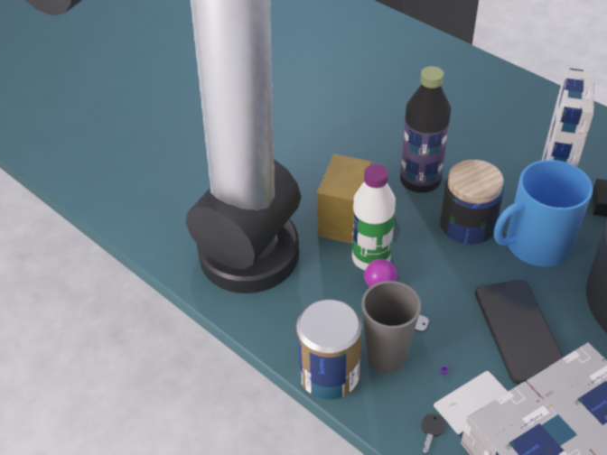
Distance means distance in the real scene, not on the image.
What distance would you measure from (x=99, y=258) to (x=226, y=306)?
965 millimetres

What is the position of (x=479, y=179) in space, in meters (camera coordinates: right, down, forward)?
(0.235, -0.065, 1.101)

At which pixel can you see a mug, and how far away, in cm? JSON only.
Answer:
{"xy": [543, 224], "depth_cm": 106.6}

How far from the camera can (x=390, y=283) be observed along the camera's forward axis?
97.1cm

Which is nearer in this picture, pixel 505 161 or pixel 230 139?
pixel 230 139

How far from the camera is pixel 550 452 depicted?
872 mm

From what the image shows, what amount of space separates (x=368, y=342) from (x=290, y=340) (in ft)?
0.388

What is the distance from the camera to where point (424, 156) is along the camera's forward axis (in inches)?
46.02

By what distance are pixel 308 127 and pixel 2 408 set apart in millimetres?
912

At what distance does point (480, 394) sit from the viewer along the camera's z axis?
3.253 ft

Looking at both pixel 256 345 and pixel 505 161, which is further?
pixel 505 161

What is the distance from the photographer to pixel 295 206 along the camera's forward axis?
1.094 metres

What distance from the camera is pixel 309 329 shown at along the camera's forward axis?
0.930 meters

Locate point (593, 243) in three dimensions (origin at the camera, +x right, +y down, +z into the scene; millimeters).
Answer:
(406, 22, 1149)

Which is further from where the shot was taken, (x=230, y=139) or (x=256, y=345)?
(x=256, y=345)

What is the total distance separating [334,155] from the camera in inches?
45.38

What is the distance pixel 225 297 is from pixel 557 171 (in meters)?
0.479

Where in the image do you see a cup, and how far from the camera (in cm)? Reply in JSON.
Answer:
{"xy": [389, 311], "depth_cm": 100.5}

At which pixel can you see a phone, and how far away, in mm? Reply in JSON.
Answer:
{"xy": [518, 329], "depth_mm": 1045}

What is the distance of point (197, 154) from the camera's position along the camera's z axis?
129.2 cm

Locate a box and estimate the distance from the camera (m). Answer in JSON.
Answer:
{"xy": [571, 116], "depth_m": 1.050}
